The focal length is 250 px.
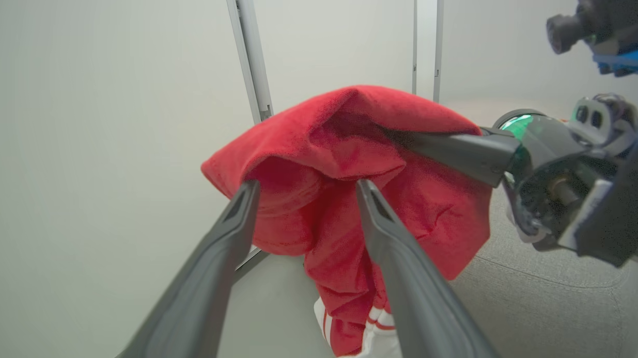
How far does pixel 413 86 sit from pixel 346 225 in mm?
1410

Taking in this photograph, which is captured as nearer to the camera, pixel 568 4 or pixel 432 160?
pixel 432 160

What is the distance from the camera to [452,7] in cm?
105.3

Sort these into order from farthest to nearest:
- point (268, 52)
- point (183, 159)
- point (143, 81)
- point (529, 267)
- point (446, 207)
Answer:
point (268, 52) → point (183, 159) → point (143, 81) → point (529, 267) → point (446, 207)

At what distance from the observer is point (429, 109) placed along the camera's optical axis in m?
0.126

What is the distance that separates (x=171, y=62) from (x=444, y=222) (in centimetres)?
60.2

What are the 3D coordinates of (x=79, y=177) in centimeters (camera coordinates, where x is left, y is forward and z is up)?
(44.2, 44.6, 0.3)

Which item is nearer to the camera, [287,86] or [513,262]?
[513,262]

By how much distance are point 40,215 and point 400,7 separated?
4.521 feet

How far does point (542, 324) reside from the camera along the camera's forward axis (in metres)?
0.306

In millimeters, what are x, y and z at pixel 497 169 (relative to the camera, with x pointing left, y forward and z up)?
(-92, 130, 5)

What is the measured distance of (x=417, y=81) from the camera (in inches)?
52.74

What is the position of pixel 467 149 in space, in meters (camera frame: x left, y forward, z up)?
(-0.078, 0.132, 0.015)

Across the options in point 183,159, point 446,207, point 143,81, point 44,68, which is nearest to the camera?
point 446,207

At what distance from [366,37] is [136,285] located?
1.088m

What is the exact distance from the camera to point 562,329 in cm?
29.4

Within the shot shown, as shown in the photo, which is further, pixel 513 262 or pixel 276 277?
pixel 276 277

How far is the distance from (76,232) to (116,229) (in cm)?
6.6

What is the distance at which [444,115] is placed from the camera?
12.9 cm

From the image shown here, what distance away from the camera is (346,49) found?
91.4cm

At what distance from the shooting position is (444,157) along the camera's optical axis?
0.139 m

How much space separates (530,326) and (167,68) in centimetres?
75.1

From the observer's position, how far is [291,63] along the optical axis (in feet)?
2.492
